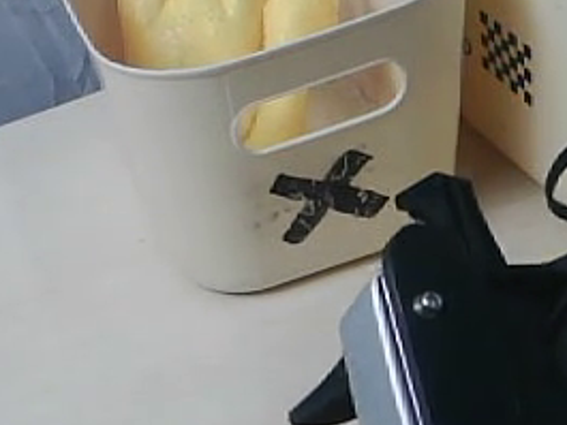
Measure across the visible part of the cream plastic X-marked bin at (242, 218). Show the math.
Real size ~ 16.3 cm
Opposite edges: (103, 82), (458, 82)
Size in the image = 458 - 103 = 355 px
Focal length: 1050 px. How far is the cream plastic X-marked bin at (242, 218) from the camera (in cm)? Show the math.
Depth = focal length * real size / size in the image = 1050 * 16.3 / 355 = 48.2 cm
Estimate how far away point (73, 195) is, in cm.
63.8
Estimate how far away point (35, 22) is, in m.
0.82
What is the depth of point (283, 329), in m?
0.52
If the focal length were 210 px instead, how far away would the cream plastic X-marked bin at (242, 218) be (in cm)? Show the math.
Depth = focal length * real size / size in the image = 210 * 16.3 / 355 = 9.6 cm
